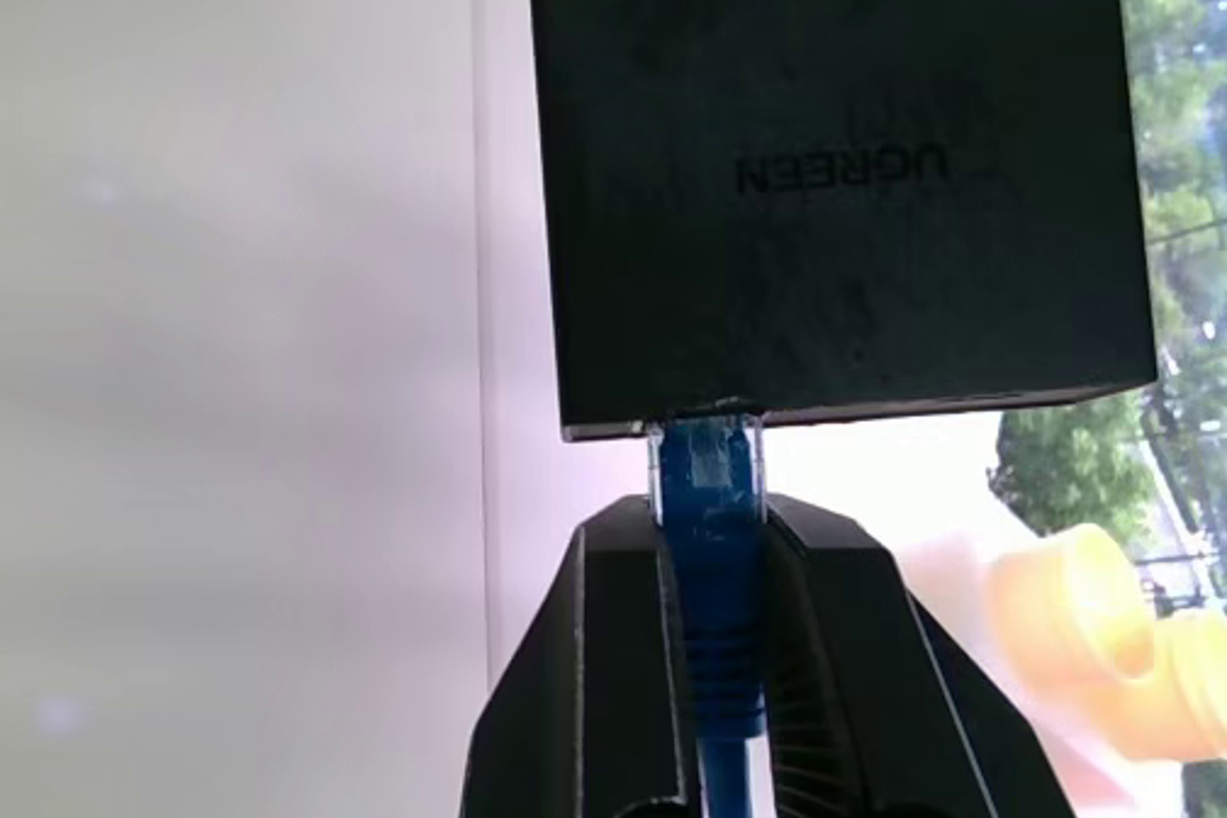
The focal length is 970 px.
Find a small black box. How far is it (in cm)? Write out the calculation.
Position in the image: (843, 178)
Edges: (547, 207), (1132, 155)
Size in pixels = sqrt((1132 - 547)**2 + (207 - 155)**2) = 587 px
Real size ~ 5.4 cm
Depth = focal length * real size / size in pixels = 970 * 5.4 / 587 = 8.9 cm
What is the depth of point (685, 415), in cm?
9.0
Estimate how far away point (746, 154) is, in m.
0.088
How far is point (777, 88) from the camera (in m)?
0.088
